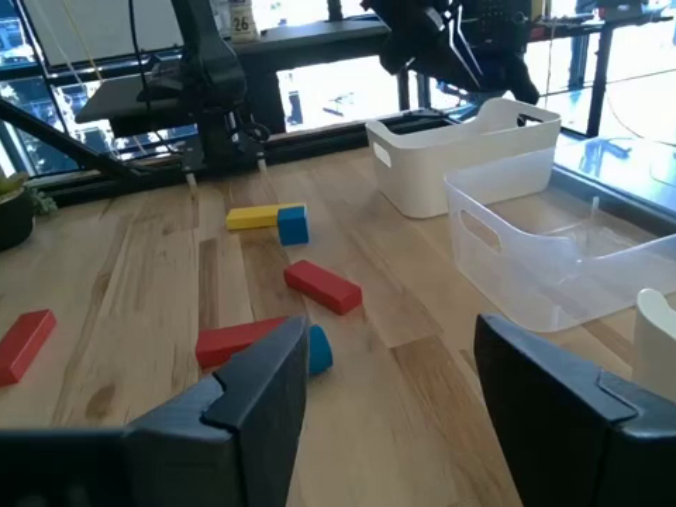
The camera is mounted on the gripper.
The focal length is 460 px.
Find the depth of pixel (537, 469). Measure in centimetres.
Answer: roughly 7.7 cm
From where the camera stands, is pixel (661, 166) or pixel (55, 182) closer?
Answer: pixel (661, 166)
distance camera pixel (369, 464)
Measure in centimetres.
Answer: roughly 24.6 cm
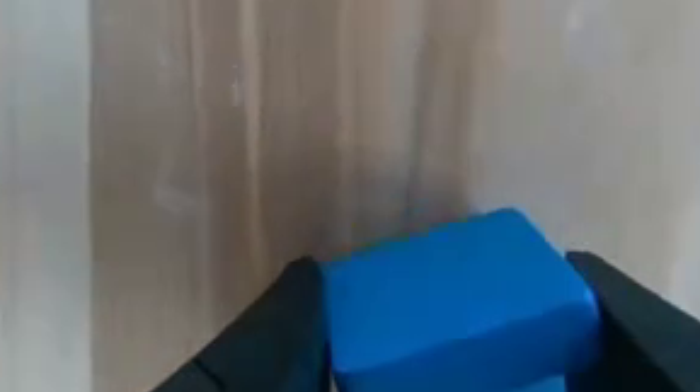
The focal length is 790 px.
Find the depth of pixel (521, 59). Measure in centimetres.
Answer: roughly 11.2 cm
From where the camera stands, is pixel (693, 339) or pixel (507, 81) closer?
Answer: pixel (693, 339)
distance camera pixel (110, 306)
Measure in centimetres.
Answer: roughly 11.5 cm
